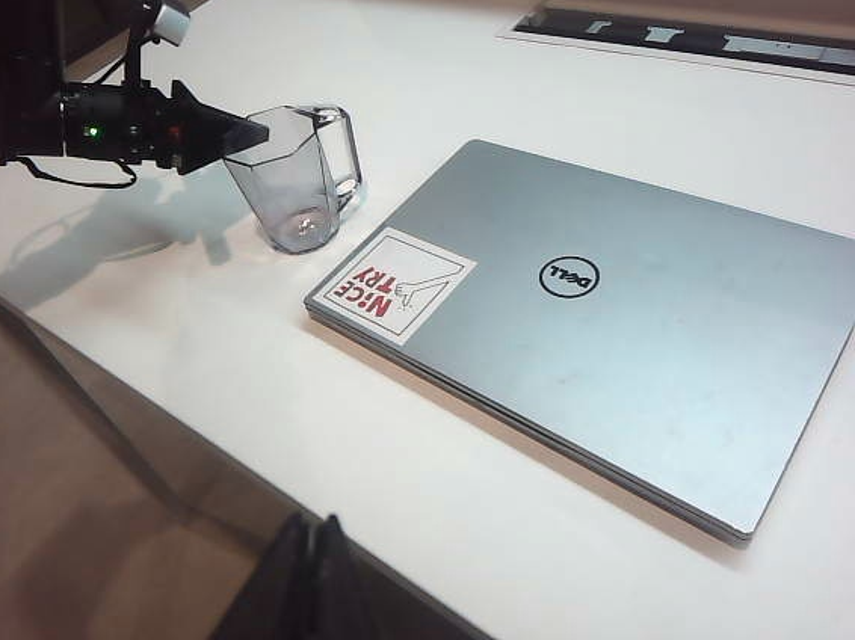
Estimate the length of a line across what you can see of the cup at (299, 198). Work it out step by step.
True span ≈ 12.0 cm
Edges: (280, 108), (310, 250)
Apparent span = sqrt((310 - 280)^2 + (250 - 108)^2) = 145 px
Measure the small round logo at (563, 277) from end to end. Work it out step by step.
True span ≈ 3.9 cm
Edges: (540, 277), (598, 277)
Apparent span = 598 - 540 = 58 px
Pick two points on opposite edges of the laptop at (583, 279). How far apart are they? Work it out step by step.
True span ≈ 32.0 cm
Edges: (419, 190), (815, 405)
Apparent span = sqrt((815 - 419)^2 + (405 - 190)^2) = 451 px
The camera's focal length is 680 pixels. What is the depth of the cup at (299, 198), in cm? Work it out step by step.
Depth = focal length * true span / apparent span = 680 * 12.0 / 145 = 56.3 cm
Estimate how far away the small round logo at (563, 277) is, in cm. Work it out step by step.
Depth = focal length * true span / apparent span = 680 * 3.9 / 58 = 45.7 cm
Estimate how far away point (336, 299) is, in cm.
51.4
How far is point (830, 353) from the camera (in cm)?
39.7
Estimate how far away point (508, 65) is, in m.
0.735
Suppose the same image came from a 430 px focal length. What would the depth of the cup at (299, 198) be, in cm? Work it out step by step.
Depth = focal length * true span / apparent span = 430 * 12.0 / 145 = 35.6 cm
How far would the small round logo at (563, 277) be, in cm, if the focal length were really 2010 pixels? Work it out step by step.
Depth = focal length * true span / apparent span = 2010 * 3.9 / 58 = 135.2 cm
